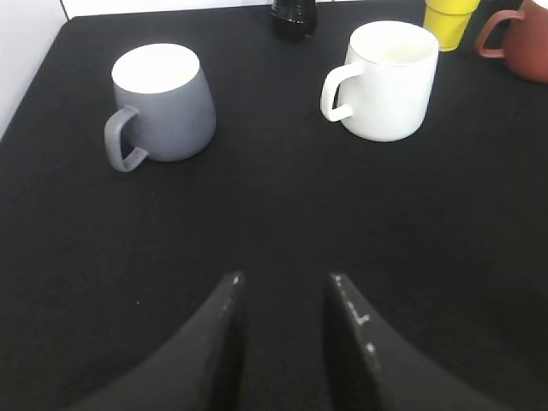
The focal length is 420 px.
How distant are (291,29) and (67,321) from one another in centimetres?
42.8

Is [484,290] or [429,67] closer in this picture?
[484,290]

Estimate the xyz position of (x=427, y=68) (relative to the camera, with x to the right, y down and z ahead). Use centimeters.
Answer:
(13.7, -11.0, 37.8)

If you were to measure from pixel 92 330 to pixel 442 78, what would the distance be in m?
0.44

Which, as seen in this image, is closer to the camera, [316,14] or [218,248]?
[218,248]

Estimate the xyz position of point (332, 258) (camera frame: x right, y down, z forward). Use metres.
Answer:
(0.045, 0.051, 0.325)

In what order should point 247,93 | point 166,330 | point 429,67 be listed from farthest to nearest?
point 247,93 > point 429,67 > point 166,330

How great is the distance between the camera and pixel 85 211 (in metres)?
0.36

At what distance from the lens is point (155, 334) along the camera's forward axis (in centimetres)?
28.6

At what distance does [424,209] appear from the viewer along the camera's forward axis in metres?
0.36

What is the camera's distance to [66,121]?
44.6 centimetres

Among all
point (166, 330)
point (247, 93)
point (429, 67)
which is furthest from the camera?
point (247, 93)

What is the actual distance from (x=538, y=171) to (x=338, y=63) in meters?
0.25

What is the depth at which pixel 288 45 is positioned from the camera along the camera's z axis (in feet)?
1.79

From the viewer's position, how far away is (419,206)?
35.8 centimetres

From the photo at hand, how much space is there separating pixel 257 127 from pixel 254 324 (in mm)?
214

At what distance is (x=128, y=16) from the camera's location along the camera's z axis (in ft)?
2.00

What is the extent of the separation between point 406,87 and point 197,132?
0.635ft

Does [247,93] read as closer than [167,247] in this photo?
No

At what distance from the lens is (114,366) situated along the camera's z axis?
0.27 m

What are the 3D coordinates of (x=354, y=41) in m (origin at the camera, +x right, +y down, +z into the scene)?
(0.077, -0.145, 0.408)

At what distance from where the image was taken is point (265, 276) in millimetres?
314

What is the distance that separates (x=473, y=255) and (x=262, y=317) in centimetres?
16.8
